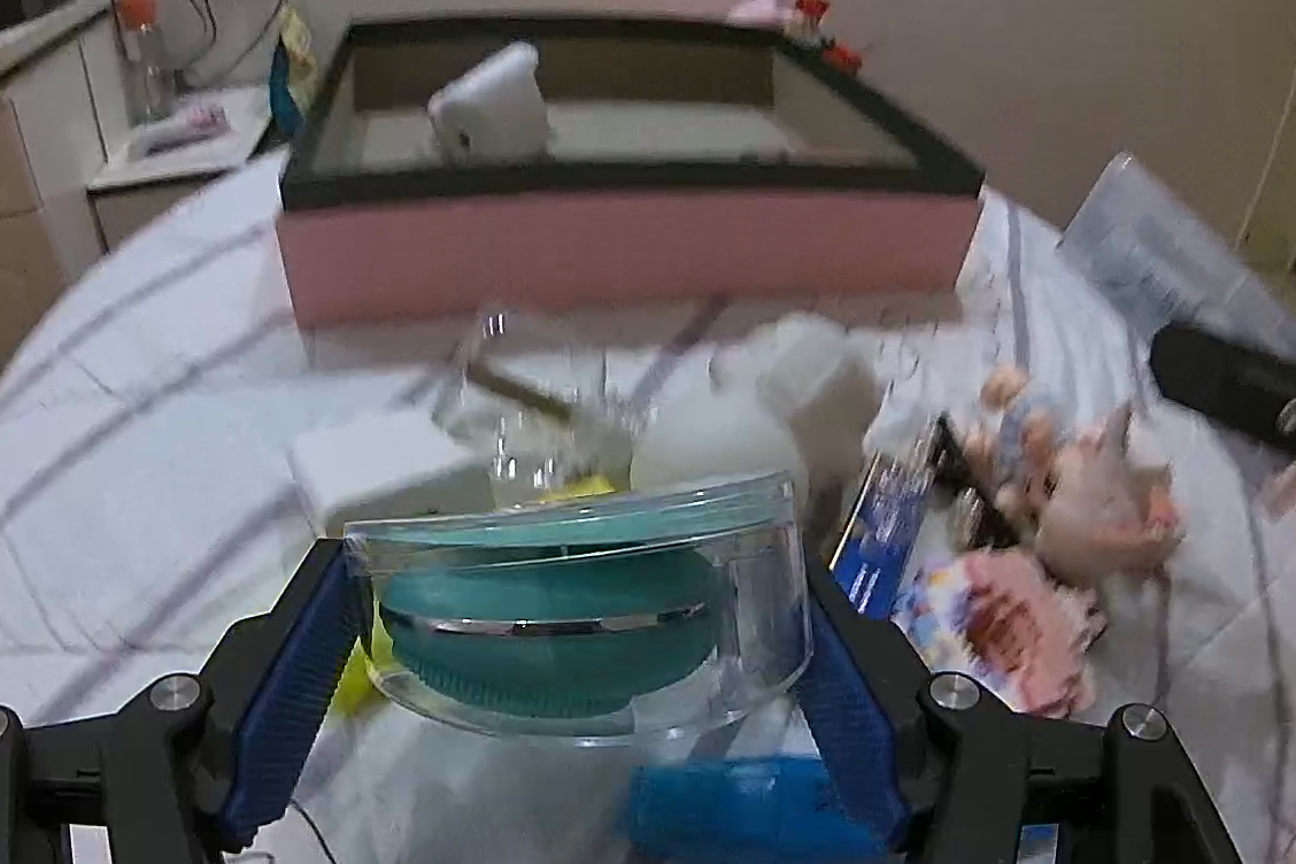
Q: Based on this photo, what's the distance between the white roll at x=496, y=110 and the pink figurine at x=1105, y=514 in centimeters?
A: 28.2 cm
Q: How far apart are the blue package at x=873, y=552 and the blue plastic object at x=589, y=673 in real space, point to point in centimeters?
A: 11.0 cm
